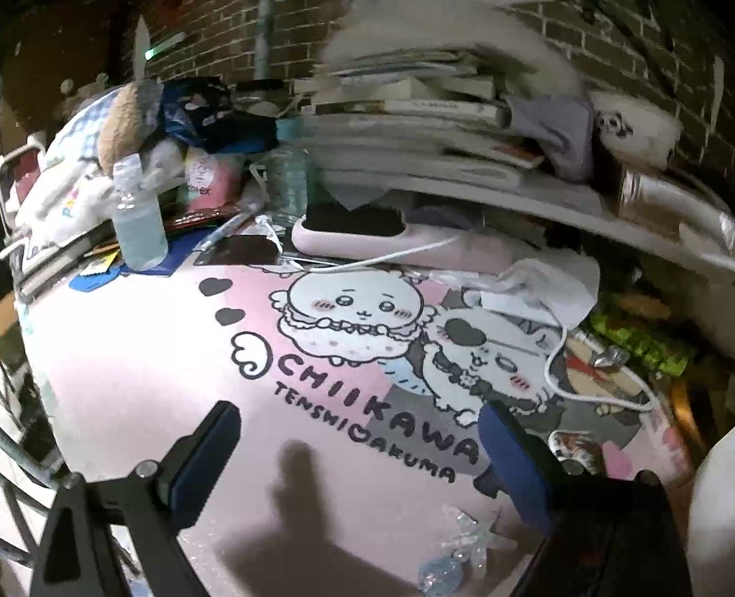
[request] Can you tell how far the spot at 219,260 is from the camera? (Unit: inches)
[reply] 10.1
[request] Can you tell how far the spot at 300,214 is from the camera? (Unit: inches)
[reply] 11.9
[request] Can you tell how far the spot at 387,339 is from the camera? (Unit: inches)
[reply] 7.8
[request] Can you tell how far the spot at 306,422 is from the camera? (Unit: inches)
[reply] 5.7
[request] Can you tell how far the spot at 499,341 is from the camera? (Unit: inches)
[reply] 8.0
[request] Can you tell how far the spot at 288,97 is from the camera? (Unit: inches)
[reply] 19.8
